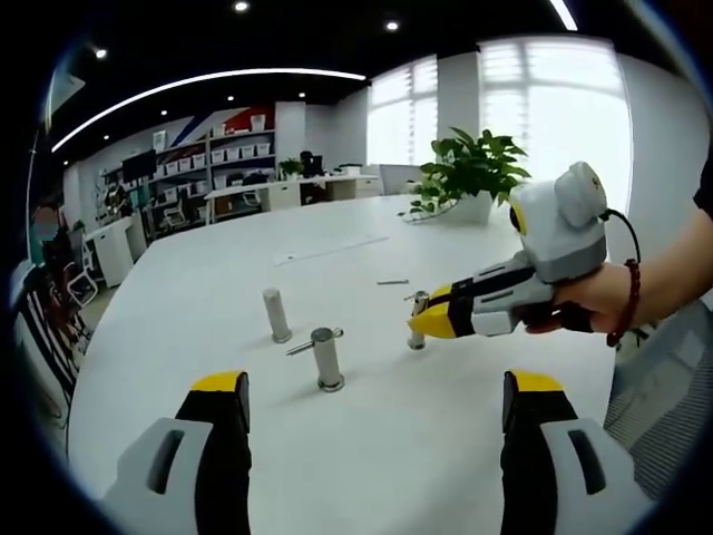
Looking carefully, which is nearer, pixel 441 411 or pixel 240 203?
pixel 441 411

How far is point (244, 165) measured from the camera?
413.7cm

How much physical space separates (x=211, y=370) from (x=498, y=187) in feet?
2.862

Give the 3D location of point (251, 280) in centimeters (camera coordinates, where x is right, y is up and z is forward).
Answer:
(-22.1, -1.8, 39.5)

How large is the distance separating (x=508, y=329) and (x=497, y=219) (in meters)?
0.924

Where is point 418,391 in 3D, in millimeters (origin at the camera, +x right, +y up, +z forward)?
(45, -115, 200)

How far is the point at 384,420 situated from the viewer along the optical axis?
17.2 cm

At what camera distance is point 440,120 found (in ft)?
8.239

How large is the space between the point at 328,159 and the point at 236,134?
2.333 m

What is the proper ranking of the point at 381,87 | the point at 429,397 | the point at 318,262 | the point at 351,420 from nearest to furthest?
the point at 351,420
the point at 429,397
the point at 318,262
the point at 381,87

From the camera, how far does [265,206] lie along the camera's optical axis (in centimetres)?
300.9

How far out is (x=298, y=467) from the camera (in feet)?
0.415

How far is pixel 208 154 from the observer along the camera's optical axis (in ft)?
11.729

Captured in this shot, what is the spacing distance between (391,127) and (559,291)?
4.139 m

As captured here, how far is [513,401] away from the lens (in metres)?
0.072

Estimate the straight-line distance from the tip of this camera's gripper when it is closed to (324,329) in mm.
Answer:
85

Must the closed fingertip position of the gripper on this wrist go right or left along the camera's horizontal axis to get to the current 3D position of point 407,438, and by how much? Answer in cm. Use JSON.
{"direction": "right", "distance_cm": 2.6}

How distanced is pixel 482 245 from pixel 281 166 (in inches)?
132.58

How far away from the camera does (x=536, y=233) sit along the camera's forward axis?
0.413ft

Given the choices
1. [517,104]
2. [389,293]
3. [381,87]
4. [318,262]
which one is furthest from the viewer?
[381,87]

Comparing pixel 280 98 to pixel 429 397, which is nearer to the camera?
pixel 429 397

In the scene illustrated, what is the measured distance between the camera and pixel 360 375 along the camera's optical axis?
22.0cm

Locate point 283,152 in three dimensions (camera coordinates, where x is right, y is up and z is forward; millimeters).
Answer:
(-1962, 2657, 4559)

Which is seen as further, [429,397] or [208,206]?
[208,206]

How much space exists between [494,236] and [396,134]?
11.484 ft

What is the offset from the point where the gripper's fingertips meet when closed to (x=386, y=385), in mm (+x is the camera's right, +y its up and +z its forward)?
(11, -52, 94)

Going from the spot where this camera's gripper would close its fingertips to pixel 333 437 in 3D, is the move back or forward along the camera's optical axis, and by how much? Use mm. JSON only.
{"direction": "forward", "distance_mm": 40}
